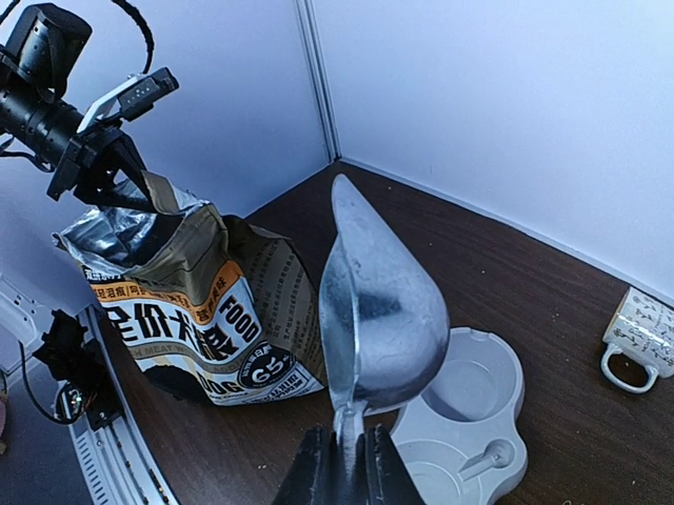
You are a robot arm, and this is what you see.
Question: Camera distance of the point at (331, 71)? Roughly is fine. Write numbers in words.
Answer: seventy-nine centimetres

Question: Camera distance of the point at (124, 235)? Roughly is fine. Write numbers in words.
Answer: thirty centimetres

Question: Camera distance of the point at (317, 488)? Roughly is fine. Write numbers in words.
Answer: six centimetres

Question: Camera distance of the point at (472, 138)? Roughly is fine. Write numbers in words.
Answer: sixty-two centimetres

Question: Camera distance of the point at (341, 72)? Roughly is fine. Write numbers in words.
Answer: seventy-seven centimetres

Question: Camera distance of the point at (170, 155)? Roughly is fine. Write numbers in words.
Answer: sixty-six centimetres

Question: What depth does the camera see the point at (496, 27) at? Roughly is fine. Write numbers in words.
Answer: forty-six centimetres

